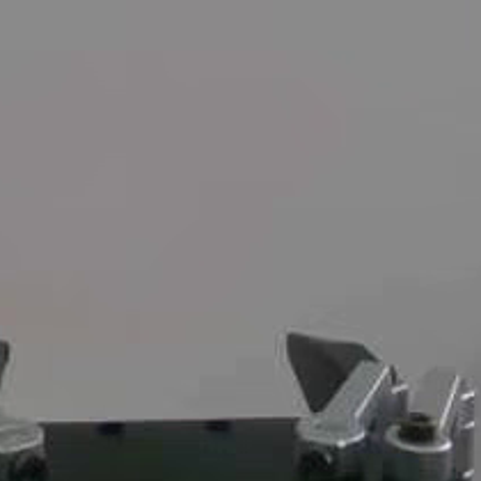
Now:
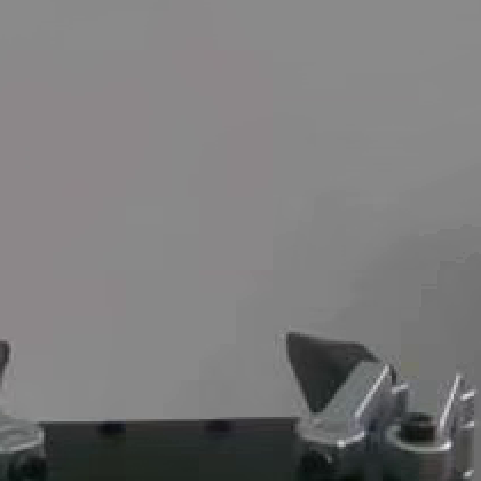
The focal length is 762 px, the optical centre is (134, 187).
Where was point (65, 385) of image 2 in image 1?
out of view
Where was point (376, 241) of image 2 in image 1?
[460, 360]
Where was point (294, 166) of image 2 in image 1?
[368, 285]
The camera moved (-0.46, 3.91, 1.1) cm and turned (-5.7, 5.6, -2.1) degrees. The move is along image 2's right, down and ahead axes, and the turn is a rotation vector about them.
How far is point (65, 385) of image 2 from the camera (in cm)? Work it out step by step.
Same point in image 1: out of view, so can't triangulate
Estimated depth ≈ 54.9 cm
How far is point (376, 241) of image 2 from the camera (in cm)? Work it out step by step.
Same point in image 1: (460, 360)
Lens distortion: small
Without the rotation = (460, 360) rotated by (5.7, -5.6, 2.1) degrees = (366, 287)
Disparity in y = 287 - 241 = 46 px
Pixels from centre = 287 - 187 = 100 px
Depth = (focal length · move down - pixels from centre · move ahead) / disparity = (762 · 3.91 - 100 · 1.1) / 46 = (2979.42 - 110) / 46 = 2869.42 / 46 = 62.4 cm
